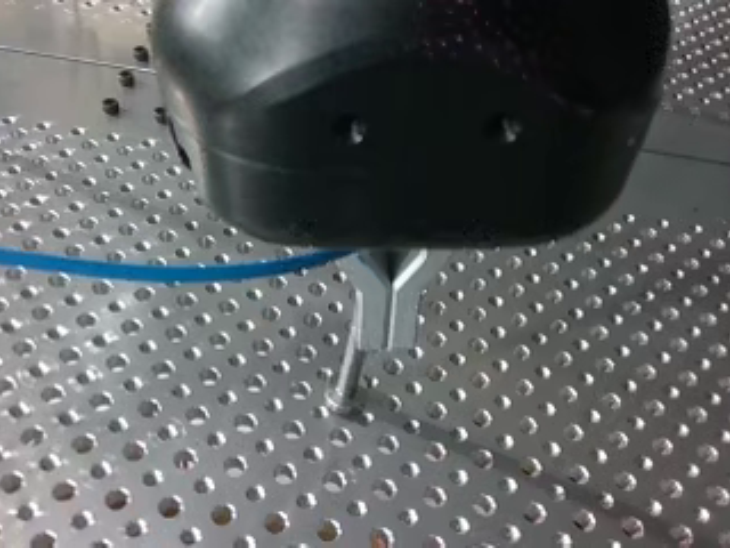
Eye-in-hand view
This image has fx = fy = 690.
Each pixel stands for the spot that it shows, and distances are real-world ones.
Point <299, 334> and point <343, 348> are 0.021 m apart.
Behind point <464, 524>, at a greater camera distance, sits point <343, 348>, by 0.048 m.
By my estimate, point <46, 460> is 0.264 m from the camera.
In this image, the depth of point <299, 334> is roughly 0.321 m.
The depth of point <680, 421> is 0.320 m.
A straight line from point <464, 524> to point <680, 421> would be 0.119 m long.
